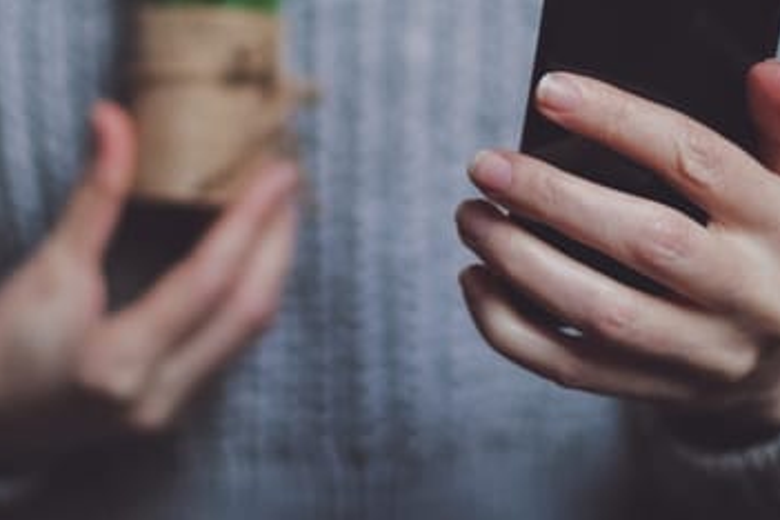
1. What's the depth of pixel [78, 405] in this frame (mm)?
670 millimeters or so.
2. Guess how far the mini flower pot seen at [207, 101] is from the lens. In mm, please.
Somewhere near 662 millimeters.
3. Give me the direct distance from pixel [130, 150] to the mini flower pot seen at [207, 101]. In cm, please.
~4.1 centimeters
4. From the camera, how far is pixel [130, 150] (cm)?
Maybe 67.6 centimeters.
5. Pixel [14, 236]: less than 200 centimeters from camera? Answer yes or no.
yes
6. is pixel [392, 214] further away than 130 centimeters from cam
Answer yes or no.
no
